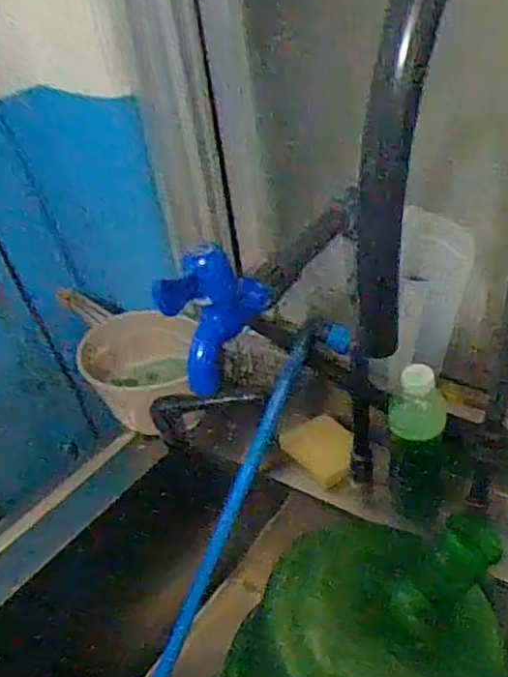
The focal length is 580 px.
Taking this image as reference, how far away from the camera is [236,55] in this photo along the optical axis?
0.761m

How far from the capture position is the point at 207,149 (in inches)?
33.09

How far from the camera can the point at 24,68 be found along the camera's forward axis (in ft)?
2.644

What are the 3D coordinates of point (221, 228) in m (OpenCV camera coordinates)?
(-0.041, -0.143, 0.886)

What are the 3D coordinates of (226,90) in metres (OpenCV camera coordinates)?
(-0.025, -0.282, 0.786)

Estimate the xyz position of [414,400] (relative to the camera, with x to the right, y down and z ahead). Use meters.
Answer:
(0.153, 0.061, 0.536)

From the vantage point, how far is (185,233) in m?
0.852

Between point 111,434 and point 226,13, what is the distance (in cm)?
50.6

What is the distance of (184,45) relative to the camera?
2.542 ft

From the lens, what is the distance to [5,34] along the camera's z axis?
30.07 inches

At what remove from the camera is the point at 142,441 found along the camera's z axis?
786mm

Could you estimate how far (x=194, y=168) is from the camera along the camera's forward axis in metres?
0.837

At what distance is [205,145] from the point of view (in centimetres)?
83.7
